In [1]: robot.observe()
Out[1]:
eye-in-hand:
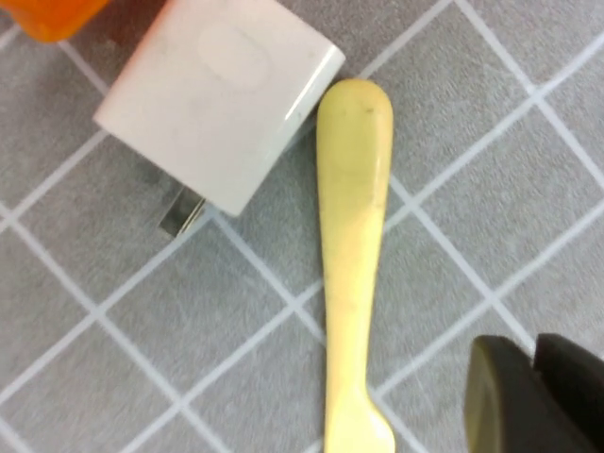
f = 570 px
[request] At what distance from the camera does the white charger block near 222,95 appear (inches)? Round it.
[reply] 6 inches.
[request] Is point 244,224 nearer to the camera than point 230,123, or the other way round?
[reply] Point 230,123.
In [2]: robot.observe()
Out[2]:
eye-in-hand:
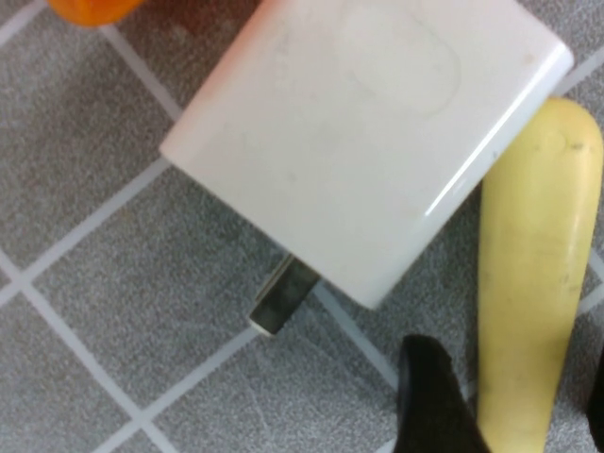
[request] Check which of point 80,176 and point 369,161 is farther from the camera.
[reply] Point 80,176.
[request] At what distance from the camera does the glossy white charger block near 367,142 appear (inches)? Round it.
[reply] 3 inches.
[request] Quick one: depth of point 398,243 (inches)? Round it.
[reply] 4 inches.
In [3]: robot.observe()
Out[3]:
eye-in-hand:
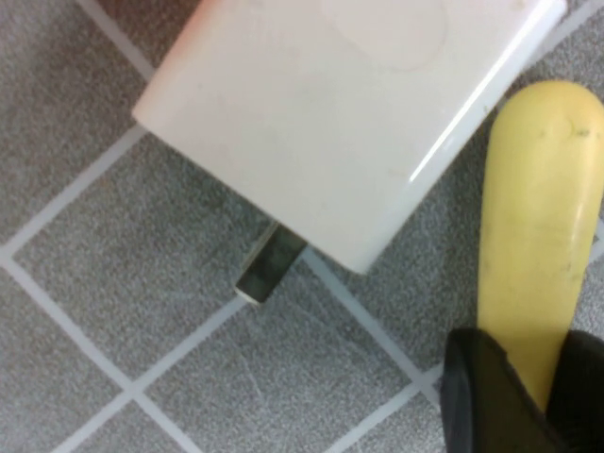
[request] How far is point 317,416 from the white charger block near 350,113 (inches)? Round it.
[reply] 3 inches.
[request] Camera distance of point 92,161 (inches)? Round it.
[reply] 4 inches.
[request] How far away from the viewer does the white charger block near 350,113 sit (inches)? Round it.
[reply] 3 inches.
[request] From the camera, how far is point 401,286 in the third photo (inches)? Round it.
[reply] 5 inches.
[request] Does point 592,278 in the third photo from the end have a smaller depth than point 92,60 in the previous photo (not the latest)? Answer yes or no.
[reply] No.
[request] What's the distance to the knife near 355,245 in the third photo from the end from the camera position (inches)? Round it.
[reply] 7 inches.
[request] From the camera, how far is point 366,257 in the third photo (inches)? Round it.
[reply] 3 inches.
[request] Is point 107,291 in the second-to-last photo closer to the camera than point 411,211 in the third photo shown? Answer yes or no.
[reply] No.
